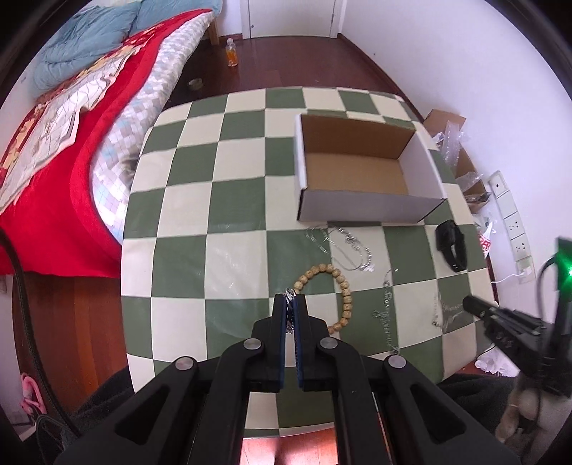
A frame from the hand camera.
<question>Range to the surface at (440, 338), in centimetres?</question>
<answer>It's 22.4 cm away.</answer>
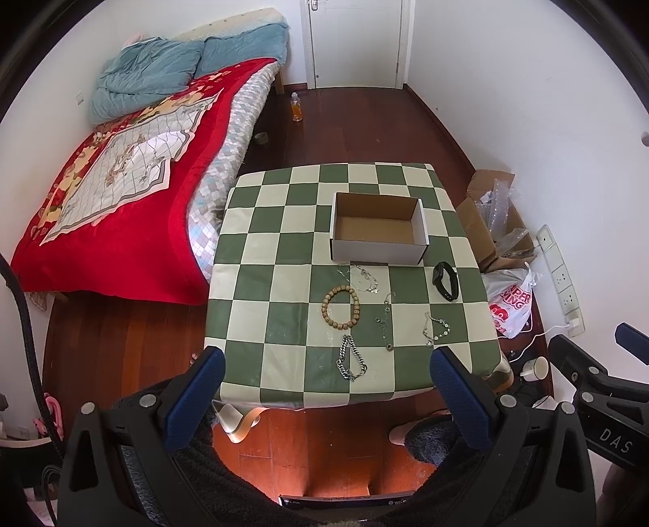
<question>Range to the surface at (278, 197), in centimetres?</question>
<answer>It's 58.6 cm away.</answer>
